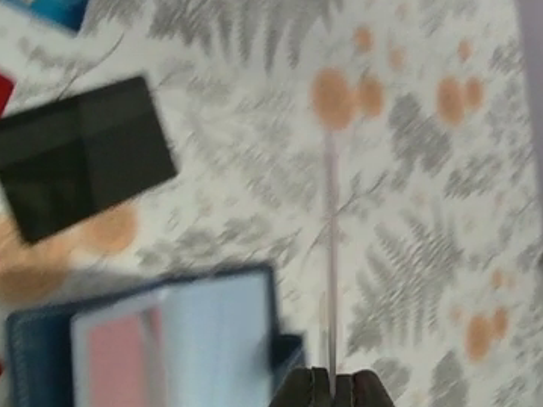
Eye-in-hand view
Operator: distance camera pixel x=309, y=194
Give it in mm. No need to be exact. Digits only.
Robot: 399
Operator: i need the depth for pixel x=262, y=395
Give it in mm. No need to be exact. Digits only.
Robot: 365
Operator: So how far away from us is pixel x=195, y=233 in this picture? Give it in mm. No need to be exact. Digits only.
Robot: 339
Operator: Would you say pixel x=83, y=20 or pixel x=232, y=49 is farther from the camera?
Robot: pixel x=232, y=49
Operator: From where this photo was taken, how far away is pixel x=256, y=115? Give it in mm. No need to be exact. Digits only.
Robot: 369
Operator: What's the camera's distance to pixel x=212, y=382? Give it in mm. No need to be exact. Digits only.
Robot: 339
Operator: Determine the distance from pixel x=309, y=194 to pixel x=232, y=49. Give it in mm. No need to be exact. Digits only.
Robot: 99
